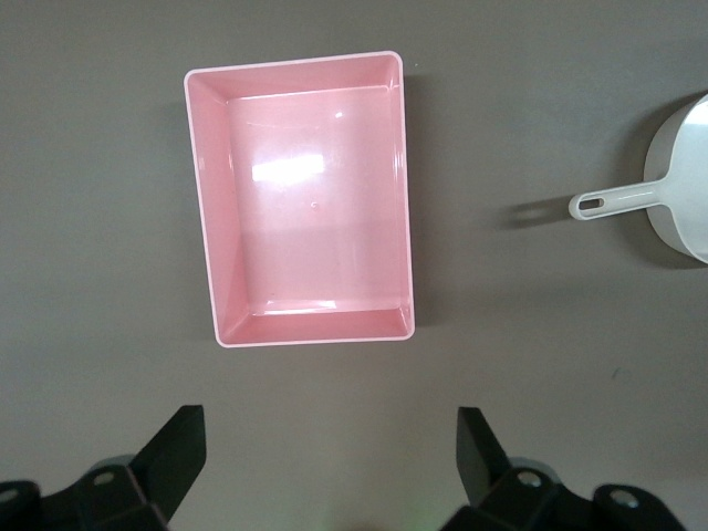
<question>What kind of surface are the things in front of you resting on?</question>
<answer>They are resting on a plain, smooth grey surface.</answer>
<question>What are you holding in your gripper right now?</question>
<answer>Nothing</answer>
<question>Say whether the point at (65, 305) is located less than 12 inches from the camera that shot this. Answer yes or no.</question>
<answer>no</answer>
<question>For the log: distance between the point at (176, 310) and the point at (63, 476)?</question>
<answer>A string stretched from the point at (176, 310) to the point at (63, 476) would measure 13 inches.</answer>
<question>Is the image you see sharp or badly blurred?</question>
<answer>Fairly sharp</answer>
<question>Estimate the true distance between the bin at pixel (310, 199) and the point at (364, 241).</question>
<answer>As the crow flies, the bin at pixel (310, 199) to the point at (364, 241) is 4 inches.</answer>
